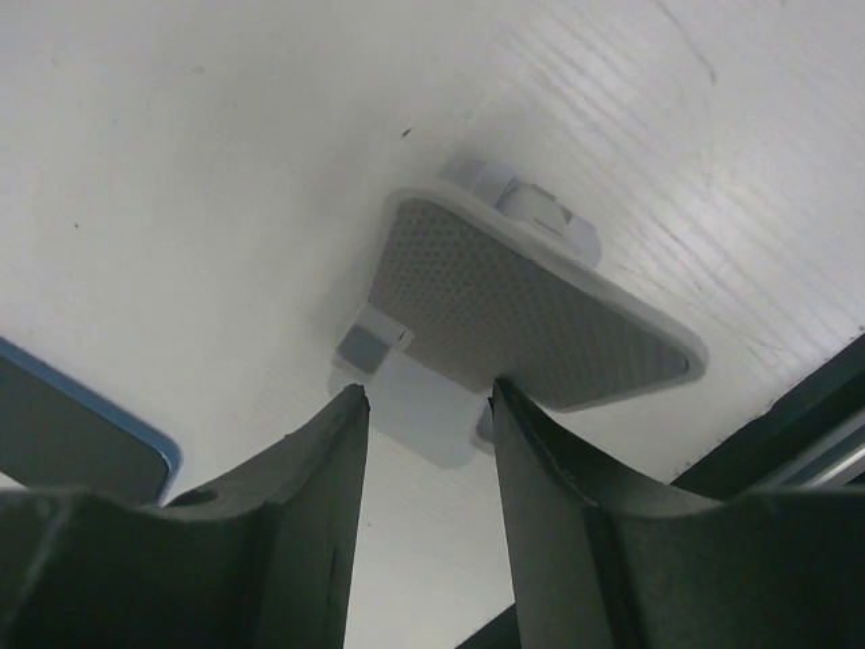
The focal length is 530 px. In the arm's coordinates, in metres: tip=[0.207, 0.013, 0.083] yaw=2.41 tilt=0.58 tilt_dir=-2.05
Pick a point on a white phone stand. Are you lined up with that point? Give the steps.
White phone stand: pixel (527, 311)
Spot straight below the gripper: (460, 319)
Offset right in the picture: about 0.026 m
Offset up in the picture: about 0.034 m
Picture right, in the arm's axes = (cos(yaw), sin(yaw)) = (cos(2.41), sin(2.41)) = (-0.744, 0.668)
Picture up, in the arm's axes = (-sin(yaw), cos(yaw)) = (-0.668, -0.744)
Move = offset right * picture right + offset up * picture up = 0.026 * (-0.744, 0.668) + 0.034 * (-0.668, -0.744) = (-0.042, -0.008) m
Goal = tip + move = (0.207, 0.013) + (-0.042, -0.008) = (0.165, 0.005) m
Length of the move = sqrt((-0.042)^2 + (-0.008)^2) = 0.043 m
Lined up (within 0.02 m)? 0.043 >= 0.02, so no
